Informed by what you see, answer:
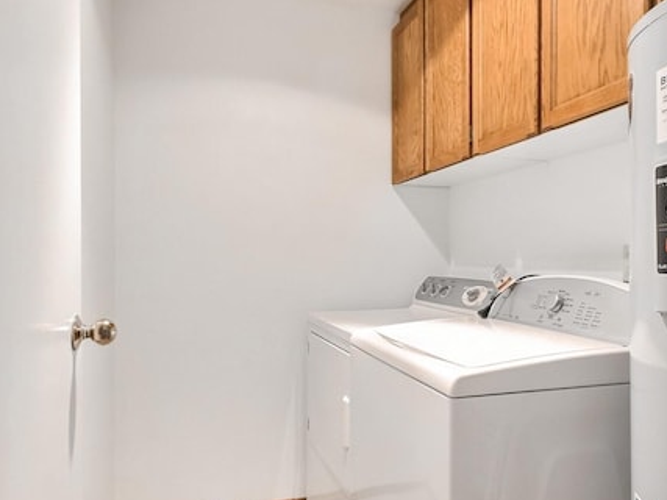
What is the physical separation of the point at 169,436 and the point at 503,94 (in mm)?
1995

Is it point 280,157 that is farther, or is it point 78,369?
point 280,157

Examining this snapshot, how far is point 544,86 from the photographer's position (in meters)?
1.42

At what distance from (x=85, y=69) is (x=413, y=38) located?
4.61 feet

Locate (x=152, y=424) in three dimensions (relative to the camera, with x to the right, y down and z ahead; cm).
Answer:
(-81, 78, 228)

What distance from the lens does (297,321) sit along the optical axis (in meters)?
2.44

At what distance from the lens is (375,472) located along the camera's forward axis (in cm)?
139

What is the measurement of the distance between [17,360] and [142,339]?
5.49 feet

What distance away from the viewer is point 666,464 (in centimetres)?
72

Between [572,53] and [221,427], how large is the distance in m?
2.06

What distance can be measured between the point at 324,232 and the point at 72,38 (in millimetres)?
1506

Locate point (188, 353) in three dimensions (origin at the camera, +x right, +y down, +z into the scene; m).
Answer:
(-0.66, 0.48, 2.33)

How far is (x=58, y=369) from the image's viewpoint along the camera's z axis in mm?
1008

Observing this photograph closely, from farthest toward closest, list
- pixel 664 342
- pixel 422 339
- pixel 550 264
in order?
pixel 550 264, pixel 422 339, pixel 664 342

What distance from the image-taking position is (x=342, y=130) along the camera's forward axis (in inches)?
98.7

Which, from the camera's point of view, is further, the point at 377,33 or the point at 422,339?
the point at 377,33

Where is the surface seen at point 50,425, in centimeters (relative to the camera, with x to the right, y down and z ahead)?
(-50, 31, 91)

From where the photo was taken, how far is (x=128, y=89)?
7.50 feet

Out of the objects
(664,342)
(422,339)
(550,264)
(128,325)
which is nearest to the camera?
(664,342)

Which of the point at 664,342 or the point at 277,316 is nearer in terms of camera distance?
the point at 664,342

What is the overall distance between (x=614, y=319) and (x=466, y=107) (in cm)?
94

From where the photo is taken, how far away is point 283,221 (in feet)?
8.01

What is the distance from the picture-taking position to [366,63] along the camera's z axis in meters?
2.54
